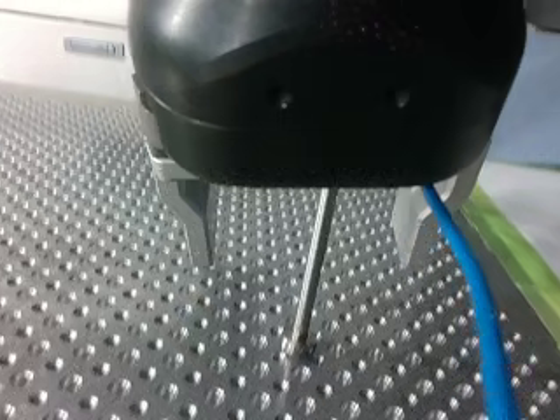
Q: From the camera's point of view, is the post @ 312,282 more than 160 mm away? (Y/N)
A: Y
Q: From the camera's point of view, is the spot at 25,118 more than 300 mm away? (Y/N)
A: Y
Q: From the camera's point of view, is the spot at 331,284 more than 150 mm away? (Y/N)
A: Y
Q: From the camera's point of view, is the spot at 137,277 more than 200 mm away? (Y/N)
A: Y
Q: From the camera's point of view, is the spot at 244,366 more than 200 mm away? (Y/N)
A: Y
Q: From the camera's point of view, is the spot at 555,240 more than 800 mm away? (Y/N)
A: N
